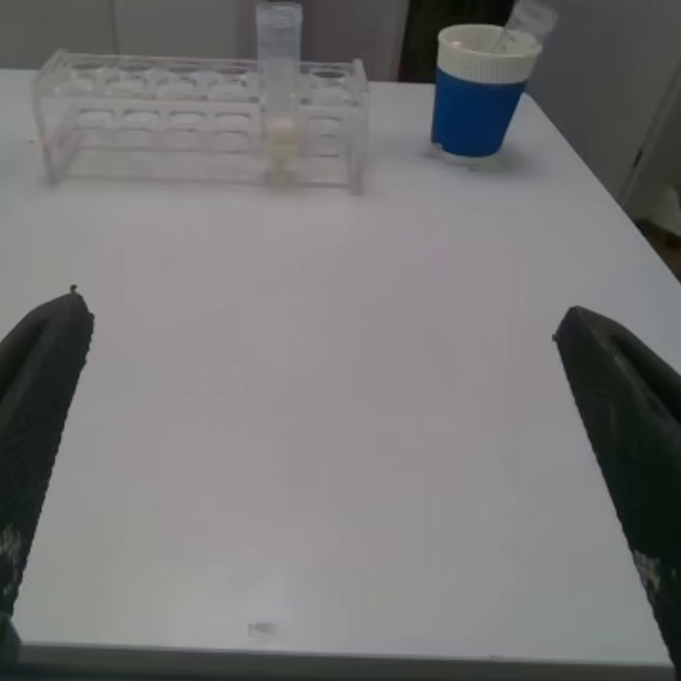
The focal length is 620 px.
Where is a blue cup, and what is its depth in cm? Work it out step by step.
Position in the image: (486, 55)
Edge pixels: (436, 88), (520, 95)
Size in the image = √((520 − 436)² + (95 − 88)²) = 84 px
Real size ≈ 6.3 cm
Distance = focal length × real size ÷ size in the image = 620 × 6.3 ÷ 84 = 46.5 cm
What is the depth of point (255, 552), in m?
0.24
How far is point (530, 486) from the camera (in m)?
0.27
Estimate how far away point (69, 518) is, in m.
0.25
